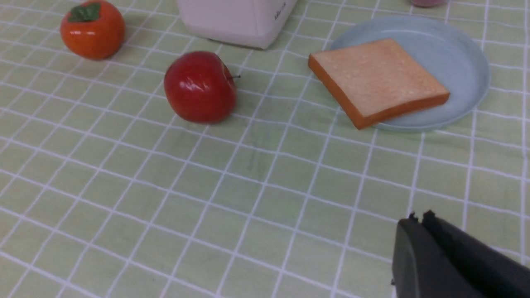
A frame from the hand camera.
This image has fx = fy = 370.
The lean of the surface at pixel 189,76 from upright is 69 deg.
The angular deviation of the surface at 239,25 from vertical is 3 deg.
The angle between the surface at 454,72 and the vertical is 88 deg.
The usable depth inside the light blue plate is 0.6 inches.
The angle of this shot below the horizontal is 53 deg.
